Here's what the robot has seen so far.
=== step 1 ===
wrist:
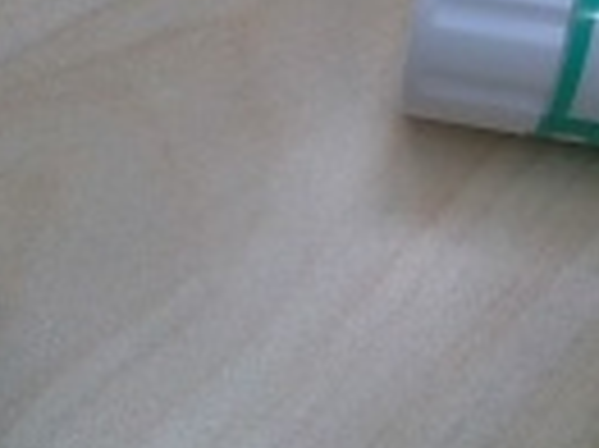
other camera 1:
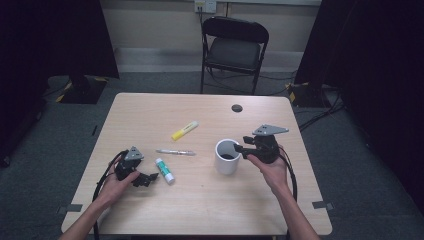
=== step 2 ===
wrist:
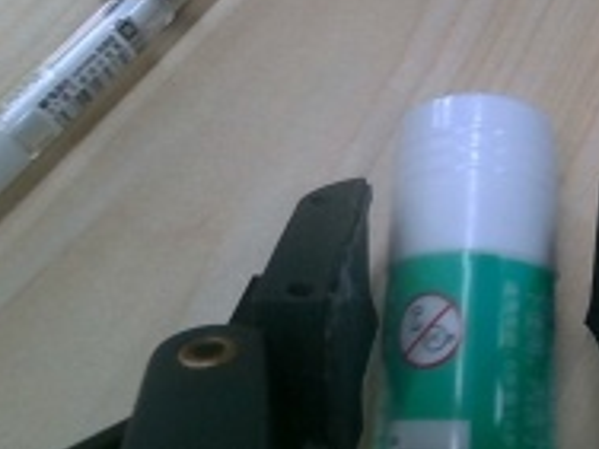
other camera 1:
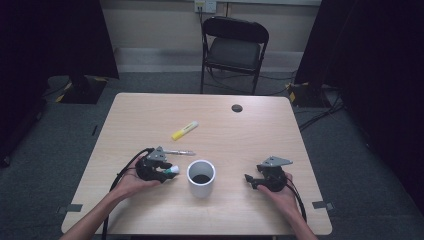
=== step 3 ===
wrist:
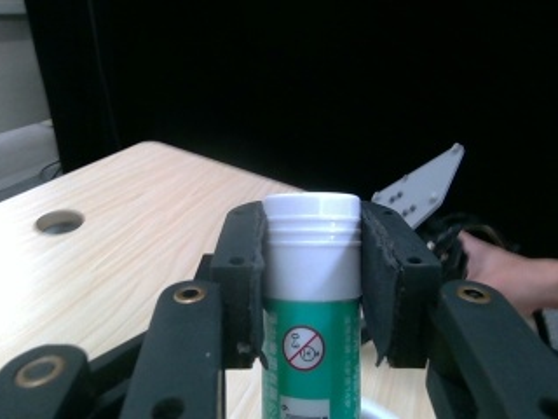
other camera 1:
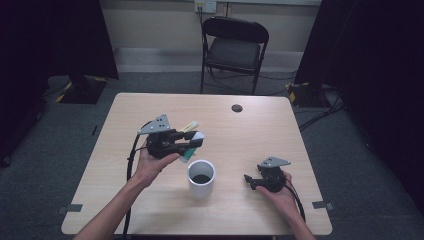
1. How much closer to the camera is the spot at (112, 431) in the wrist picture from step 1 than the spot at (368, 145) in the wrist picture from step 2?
0.032 meters.
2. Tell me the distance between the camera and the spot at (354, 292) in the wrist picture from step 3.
Around 0.091 meters.
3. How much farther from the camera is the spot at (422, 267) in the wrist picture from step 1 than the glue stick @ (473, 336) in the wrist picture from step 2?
0.022 meters.
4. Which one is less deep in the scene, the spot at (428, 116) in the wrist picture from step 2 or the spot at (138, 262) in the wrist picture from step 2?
The spot at (428, 116) in the wrist picture from step 2.
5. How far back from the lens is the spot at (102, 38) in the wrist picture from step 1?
Around 0.116 meters.
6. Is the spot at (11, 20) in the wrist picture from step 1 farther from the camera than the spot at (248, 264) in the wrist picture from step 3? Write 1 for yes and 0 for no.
1
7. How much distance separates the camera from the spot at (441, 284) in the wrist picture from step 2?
Around 0.088 meters.
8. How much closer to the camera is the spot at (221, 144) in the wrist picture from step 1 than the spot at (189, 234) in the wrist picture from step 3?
0.329 meters.
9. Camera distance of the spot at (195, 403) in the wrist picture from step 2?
Around 0.064 meters.
